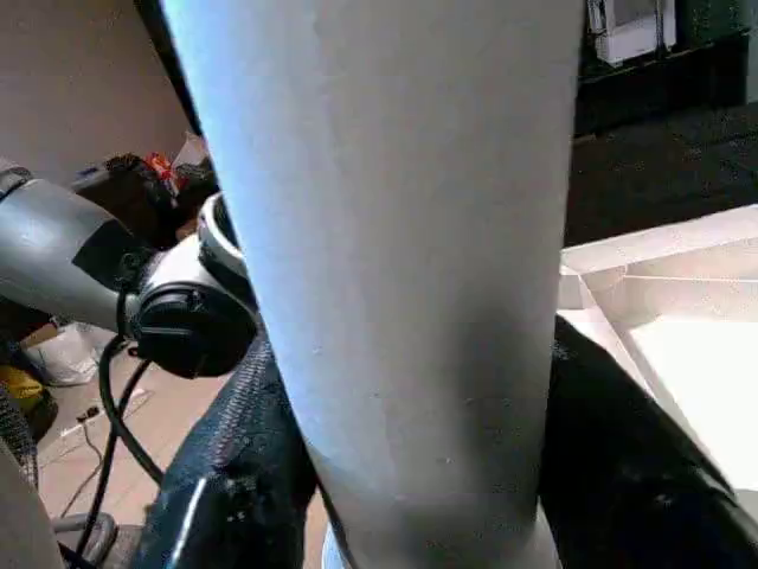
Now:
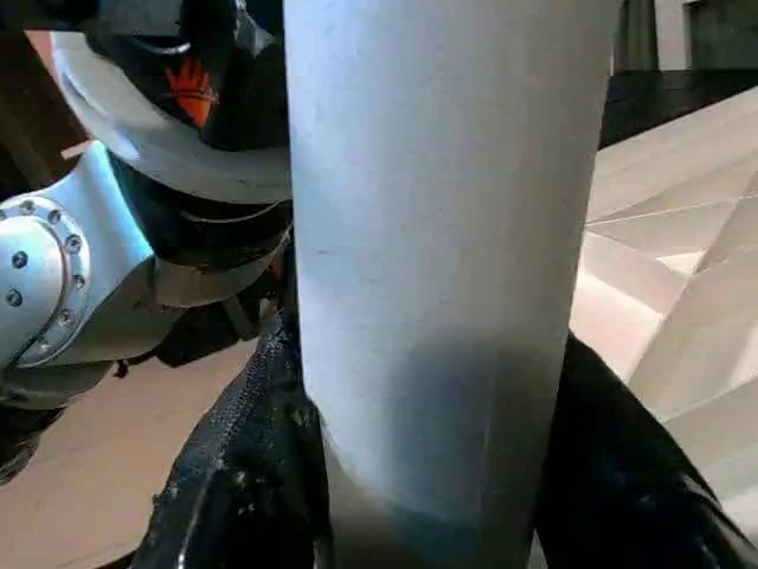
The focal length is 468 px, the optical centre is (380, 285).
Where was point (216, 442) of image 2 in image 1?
on the gripper
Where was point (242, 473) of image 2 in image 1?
on the gripper
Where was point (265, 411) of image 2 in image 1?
on the gripper
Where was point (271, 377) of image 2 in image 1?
on the gripper
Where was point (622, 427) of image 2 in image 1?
on the gripper
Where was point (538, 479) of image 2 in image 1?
on the gripper
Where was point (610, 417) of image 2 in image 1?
on the gripper
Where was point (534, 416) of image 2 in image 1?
on the gripper
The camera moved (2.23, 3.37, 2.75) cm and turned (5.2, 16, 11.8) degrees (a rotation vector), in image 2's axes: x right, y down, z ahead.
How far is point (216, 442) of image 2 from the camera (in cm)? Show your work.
In image 1: it moves with the camera, so can't triangulate
Depth ≈ 6.8 cm
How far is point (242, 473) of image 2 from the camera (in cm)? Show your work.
In image 1: it moves with the camera, so can't triangulate
Depth ≈ 6.5 cm
